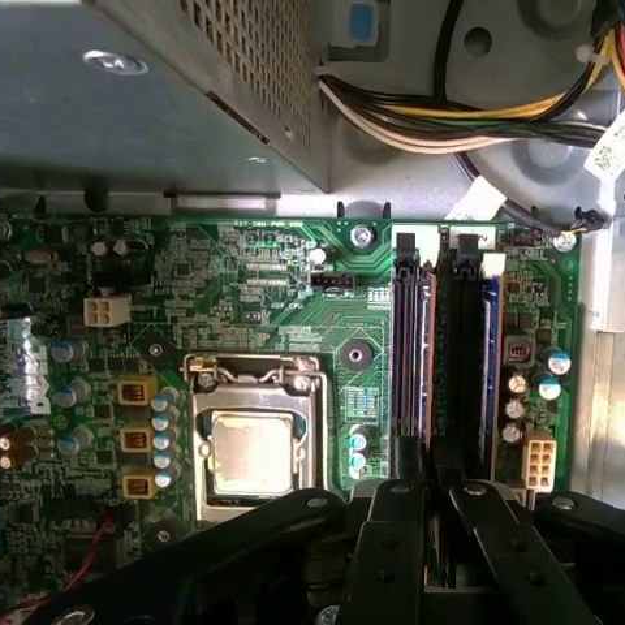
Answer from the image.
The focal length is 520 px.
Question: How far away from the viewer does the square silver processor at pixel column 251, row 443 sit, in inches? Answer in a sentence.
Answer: Seen from the camera, the square silver processor at pixel column 251, row 443 lies at a depth of 7.5 in.

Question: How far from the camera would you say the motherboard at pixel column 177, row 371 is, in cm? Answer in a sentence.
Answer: From where the picture was taken, the motherboard at pixel column 177, row 371 is about 19.2 cm away.

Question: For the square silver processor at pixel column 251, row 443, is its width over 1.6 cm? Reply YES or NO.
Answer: YES

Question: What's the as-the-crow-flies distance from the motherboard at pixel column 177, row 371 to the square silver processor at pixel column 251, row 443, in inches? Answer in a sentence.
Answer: The real-world distance between the motherboard at pixel column 177, row 371 and the square silver processor at pixel column 251, row 443 is approximately 1.5 in.

